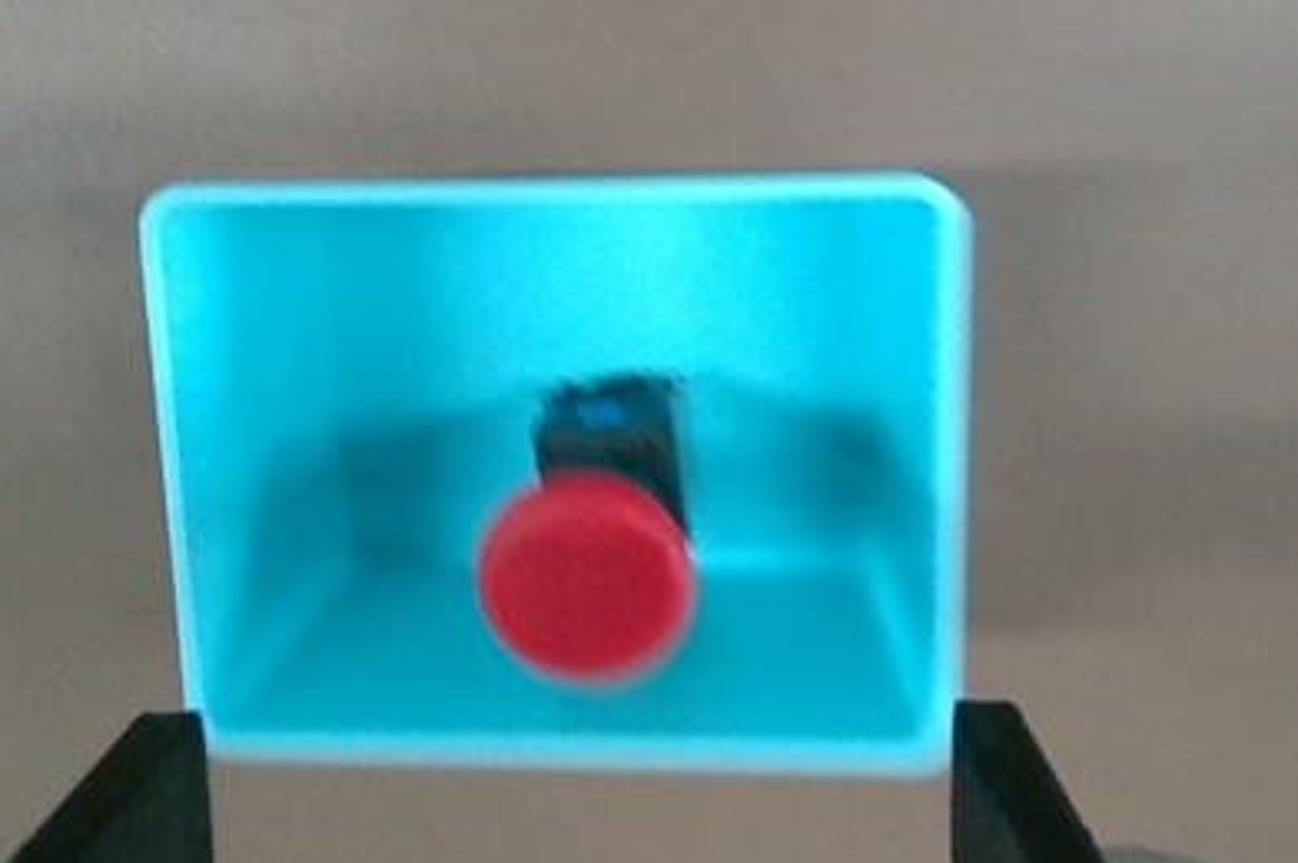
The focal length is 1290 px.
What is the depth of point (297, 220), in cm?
27.8
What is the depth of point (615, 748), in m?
0.241
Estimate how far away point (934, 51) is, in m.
0.281
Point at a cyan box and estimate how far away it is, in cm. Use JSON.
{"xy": [360, 340], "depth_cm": 29.9}
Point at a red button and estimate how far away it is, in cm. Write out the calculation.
Position in the image: (585, 569)
Opposite edges: (512, 503), (666, 658)
Apparent size = √((666 - 512)² + (658 - 503)²) = 218 px
Actual size ≈ 3.8 cm
Distance = focal length · actual size / apparent size = 1290 · 3.8 / 218 = 22.5 cm
